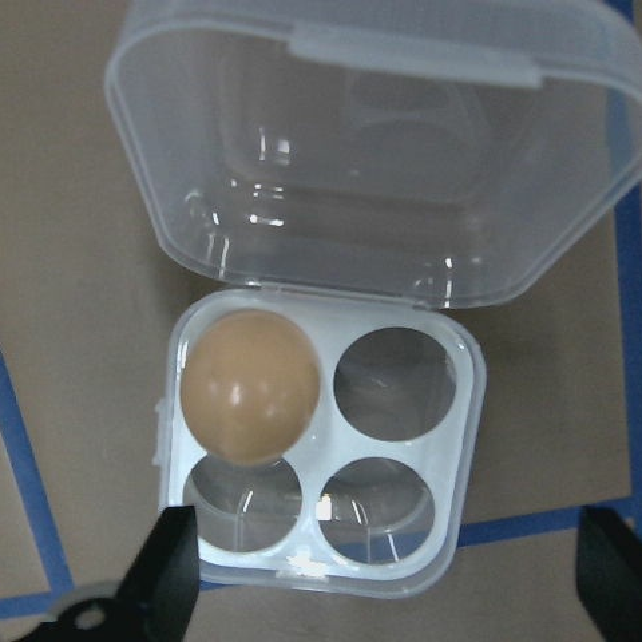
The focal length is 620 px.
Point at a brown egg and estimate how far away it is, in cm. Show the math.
Position in the image: (248, 393)
Edges: (229, 460), (270, 312)
Size in the image = √((270 − 229)² + (460 − 312)²) = 154 px
Actual size ≈ 4.3 cm
Depth = focal length × actual size / size in the image = 620 × 4.3 / 154 = 17.3 cm
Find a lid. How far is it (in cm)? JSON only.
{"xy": [420, 150], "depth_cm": 21.6}
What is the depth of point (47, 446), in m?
0.241
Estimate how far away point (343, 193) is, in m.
0.218
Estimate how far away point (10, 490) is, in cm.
24.5
